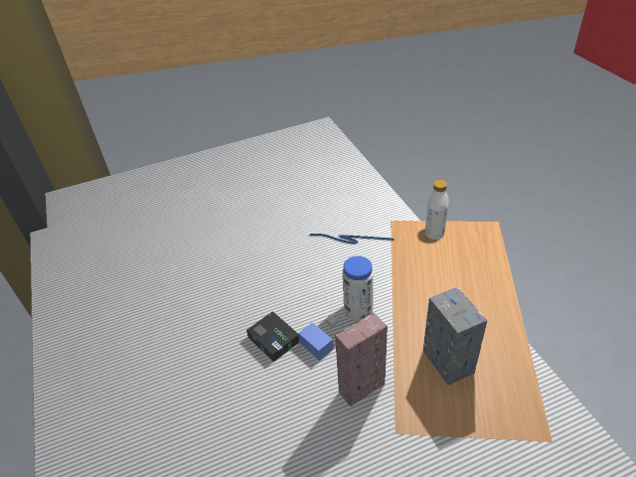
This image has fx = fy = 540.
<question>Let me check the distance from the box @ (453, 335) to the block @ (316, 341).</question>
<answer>That's roughly 0.287 m.</answer>
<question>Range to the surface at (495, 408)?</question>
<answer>About 1.001 m from the camera.</answer>
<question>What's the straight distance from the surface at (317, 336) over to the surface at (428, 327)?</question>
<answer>Straight line: 0.227 m.</answer>
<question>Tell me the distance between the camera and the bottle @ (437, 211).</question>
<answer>1.284 m from the camera.</answer>
